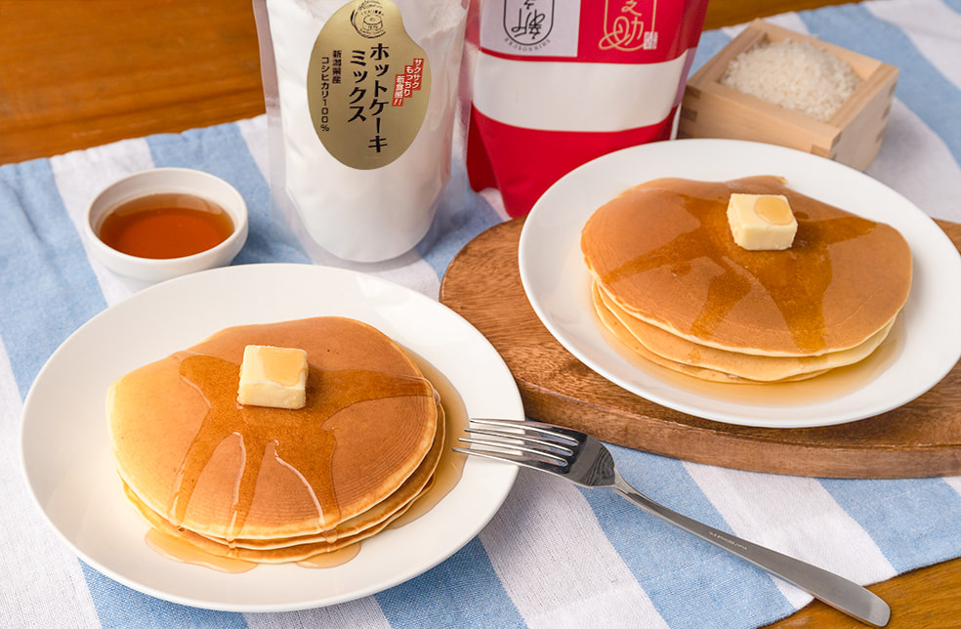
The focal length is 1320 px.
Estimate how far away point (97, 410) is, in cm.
53.5
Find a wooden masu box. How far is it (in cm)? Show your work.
Position in the image: (785, 123)
Opposite edges: (684, 96), (887, 115)
Size in pixels = sqrt((887 - 684)^2 + (115 - 96)^2) = 204 px
Physical size ≈ 10.7 cm
Distance from the camera = focal length * physical size / size in pixels = 1320 * 10.7 / 204 = 69.2 cm
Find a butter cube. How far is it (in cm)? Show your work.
Position in the image: (762, 222)
Opposite edges: (728, 209), (796, 232)
Size in pixels = sqrt((796 - 728)^2 + (232 - 209)^2) = 72 px
Physical size ≈ 3.1 cm
Distance from the camera = focal length * physical size / size in pixels = 1320 * 3.1 / 72 = 56.8 cm
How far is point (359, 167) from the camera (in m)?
0.602
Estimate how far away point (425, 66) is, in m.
0.588
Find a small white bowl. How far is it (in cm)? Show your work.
Position in the image: (166, 186)
Opposite edges: (84, 230), (246, 213)
Size in pixels = sqrt((246 - 84)^2 + (230 - 213)^2) = 163 px
Physical size ≈ 7.8 cm
Distance from the camera = focal length * physical size / size in pixels = 1320 * 7.8 / 163 = 63.2 cm
